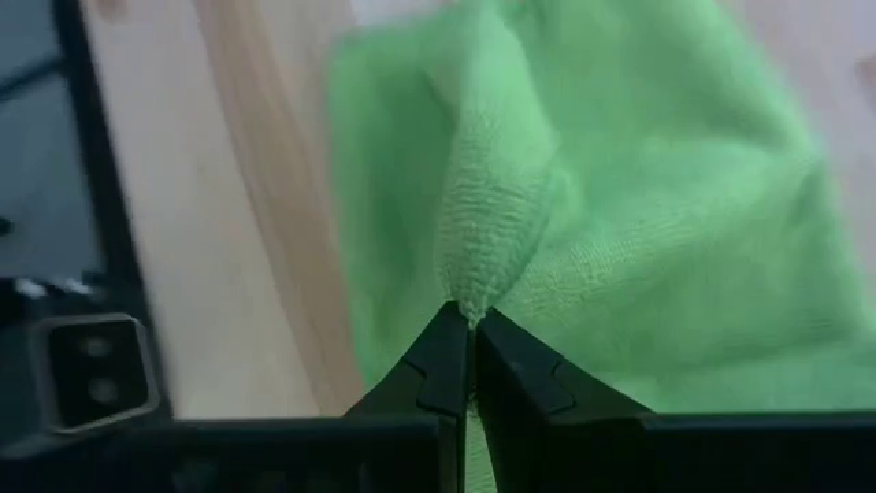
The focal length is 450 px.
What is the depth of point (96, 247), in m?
0.22
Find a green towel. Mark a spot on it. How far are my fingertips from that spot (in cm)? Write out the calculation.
Where the fingertips would meet: pixel (479, 321), depth ≈ 10.9 cm
Green towel: pixel (585, 189), depth ≈ 16.8 cm
Forward = object depth − fingertip depth = 16.8 − 10.9 = 5.9 cm
Right of the fingertips ≈ 4.6 cm
Down from the fingertips ≈ -4.0 cm
Distance = √(forward² + right² + down²) = √(5.9² + 4.6² + (-4.0)²) = 8.5 cm
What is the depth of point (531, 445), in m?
0.07
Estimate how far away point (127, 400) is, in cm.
17.9
